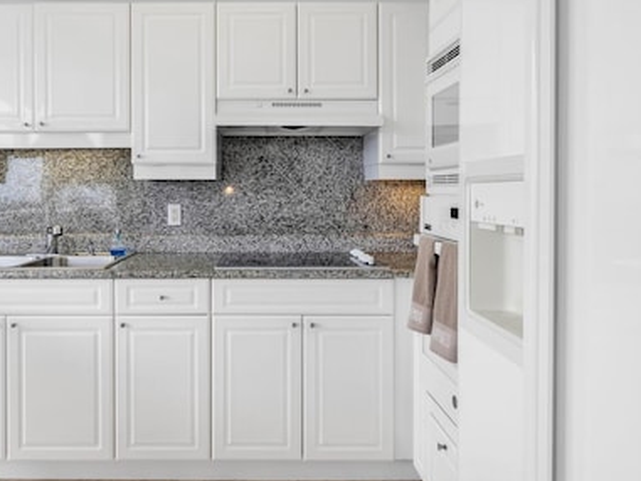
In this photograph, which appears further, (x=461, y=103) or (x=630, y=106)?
(x=461, y=103)

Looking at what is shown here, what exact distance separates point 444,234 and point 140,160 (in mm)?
1507

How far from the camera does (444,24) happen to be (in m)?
1.75

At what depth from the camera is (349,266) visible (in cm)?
250

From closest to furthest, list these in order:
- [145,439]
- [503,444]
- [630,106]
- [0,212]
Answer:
1. [630,106]
2. [503,444]
3. [145,439]
4. [0,212]

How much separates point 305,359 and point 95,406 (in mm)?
917

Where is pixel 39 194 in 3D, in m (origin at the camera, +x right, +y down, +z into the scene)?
(-1.50, -0.25, 2.86)

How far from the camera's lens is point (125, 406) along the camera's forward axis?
2373 millimetres

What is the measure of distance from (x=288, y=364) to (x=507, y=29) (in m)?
1.70

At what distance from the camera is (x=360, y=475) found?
257cm

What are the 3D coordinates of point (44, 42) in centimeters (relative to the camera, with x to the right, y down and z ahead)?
(-131, -94, 249)

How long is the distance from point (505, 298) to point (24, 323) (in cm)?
194

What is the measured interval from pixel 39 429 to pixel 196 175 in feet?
4.30

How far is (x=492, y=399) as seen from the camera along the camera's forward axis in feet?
4.02

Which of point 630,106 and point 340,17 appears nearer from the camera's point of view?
point 630,106

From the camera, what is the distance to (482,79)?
1.23 meters

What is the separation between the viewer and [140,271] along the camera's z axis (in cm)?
234

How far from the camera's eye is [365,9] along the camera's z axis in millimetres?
2632

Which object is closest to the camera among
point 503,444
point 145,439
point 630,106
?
point 630,106

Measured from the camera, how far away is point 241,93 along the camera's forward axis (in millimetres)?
2590

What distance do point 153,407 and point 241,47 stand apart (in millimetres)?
1664

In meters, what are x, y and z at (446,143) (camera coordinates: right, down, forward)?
(0.38, -0.30, 1.78)

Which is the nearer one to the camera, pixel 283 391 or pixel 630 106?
pixel 630 106
